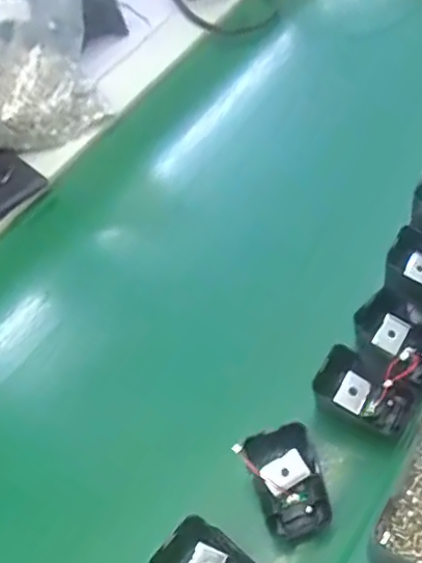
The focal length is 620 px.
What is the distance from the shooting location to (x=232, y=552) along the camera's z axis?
0.36 metres

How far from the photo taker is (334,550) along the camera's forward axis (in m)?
0.39

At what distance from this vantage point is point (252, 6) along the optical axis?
30.13 inches

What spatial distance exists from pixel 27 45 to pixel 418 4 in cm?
64.0

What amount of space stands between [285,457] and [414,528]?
0.10 meters

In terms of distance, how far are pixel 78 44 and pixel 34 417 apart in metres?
0.42

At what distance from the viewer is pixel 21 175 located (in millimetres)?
604

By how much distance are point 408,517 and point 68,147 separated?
0.47 metres

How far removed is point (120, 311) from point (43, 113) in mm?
361

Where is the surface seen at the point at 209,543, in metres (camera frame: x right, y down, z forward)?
(-0.001, 0.162, 0.363)

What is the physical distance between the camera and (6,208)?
0.59 meters

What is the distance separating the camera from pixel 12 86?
2.052ft

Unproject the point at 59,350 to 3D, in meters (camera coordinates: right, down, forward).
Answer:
(-0.201, 0.103, 0.888)

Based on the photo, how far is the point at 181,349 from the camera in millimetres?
947

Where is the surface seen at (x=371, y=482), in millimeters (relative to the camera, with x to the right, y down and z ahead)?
(111, 140, 401)

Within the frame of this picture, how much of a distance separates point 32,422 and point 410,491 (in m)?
0.56

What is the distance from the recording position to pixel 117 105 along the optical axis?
0.76m

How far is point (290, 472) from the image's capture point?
1.266 feet
